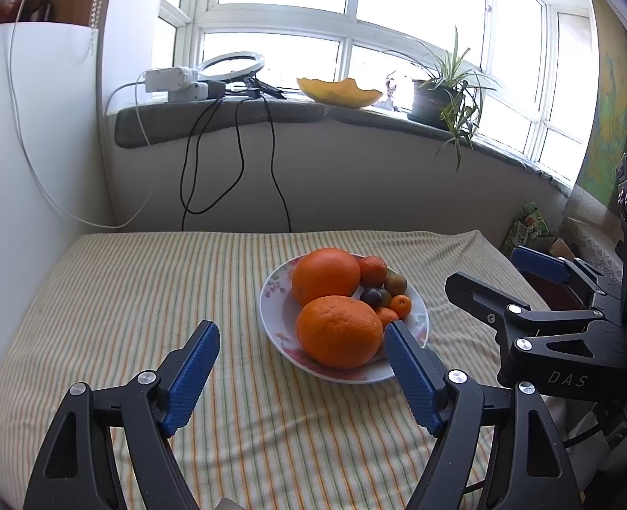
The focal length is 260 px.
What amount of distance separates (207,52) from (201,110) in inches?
34.33

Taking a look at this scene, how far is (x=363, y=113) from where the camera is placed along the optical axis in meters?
0.464

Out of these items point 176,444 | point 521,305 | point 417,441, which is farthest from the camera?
point 417,441

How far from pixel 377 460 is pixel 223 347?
180 mm

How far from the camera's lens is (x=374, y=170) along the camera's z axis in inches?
21.14

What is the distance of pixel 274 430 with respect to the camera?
0.575 ft

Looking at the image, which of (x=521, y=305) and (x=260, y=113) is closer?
(x=521, y=305)

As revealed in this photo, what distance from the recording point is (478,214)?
26.18 inches

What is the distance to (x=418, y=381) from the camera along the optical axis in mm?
77

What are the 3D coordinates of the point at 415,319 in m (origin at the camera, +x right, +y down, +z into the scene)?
(0.112, 0.070, 0.264)

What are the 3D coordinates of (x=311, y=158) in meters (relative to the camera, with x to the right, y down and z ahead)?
(-0.003, -0.192, 0.496)

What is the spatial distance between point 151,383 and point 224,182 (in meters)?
0.468

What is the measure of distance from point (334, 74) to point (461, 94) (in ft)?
2.810

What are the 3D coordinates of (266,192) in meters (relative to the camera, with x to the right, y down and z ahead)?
(-0.096, -0.129, 0.518)

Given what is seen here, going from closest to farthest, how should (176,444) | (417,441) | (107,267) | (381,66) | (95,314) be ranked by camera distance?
(176,444) → (417,441) → (95,314) → (107,267) → (381,66)

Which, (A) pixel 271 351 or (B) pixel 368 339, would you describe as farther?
(A) pixel 271 351

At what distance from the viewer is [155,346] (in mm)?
220

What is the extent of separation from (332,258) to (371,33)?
1.266 meters

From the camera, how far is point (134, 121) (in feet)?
1.213

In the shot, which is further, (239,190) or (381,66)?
(381,66)

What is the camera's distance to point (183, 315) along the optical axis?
0.258m

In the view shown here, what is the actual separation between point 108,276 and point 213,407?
0.237 metres

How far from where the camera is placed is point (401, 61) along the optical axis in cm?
101.9
